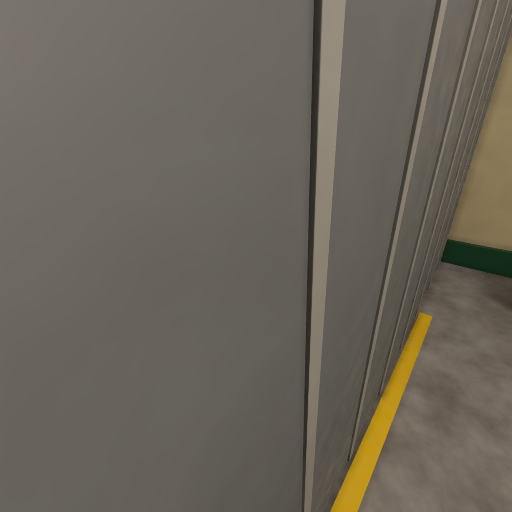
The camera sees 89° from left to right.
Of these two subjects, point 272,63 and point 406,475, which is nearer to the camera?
point 272,63

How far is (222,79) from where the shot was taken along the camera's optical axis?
0.157 meters

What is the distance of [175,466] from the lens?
0.224 meters

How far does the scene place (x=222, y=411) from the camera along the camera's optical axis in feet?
0.846

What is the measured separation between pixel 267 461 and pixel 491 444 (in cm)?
137.9

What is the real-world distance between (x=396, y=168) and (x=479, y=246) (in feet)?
7.819

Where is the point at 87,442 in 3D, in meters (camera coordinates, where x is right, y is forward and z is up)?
(-0.101, 0.154, -0.111)

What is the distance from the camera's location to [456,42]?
59.0 cm

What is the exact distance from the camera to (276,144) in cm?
21.1

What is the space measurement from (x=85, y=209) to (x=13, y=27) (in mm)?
66

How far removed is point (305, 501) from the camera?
64.7 centimetres

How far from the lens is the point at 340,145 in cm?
29.6

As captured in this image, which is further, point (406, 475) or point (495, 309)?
point (495, 309)

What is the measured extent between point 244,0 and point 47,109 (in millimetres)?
132

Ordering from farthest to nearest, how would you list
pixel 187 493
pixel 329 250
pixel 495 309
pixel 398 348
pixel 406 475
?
1. pixel 495 309
2. pixel 398 348
3. pixel 406 475
4. pixel 329 250
5. pixel 187 493

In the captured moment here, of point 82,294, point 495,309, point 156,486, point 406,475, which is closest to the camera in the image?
point 82,294

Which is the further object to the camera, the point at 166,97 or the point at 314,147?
the point at 314,147

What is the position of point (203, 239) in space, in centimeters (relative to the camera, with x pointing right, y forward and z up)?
(-3.7, 18.0, 1.2)

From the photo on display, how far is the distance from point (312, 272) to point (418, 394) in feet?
4.903

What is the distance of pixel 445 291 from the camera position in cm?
206.9

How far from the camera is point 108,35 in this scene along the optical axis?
110mm

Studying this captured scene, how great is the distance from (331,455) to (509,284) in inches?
88.89

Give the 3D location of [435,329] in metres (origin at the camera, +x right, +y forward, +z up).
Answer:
(1.210, 1.738, -0.495)
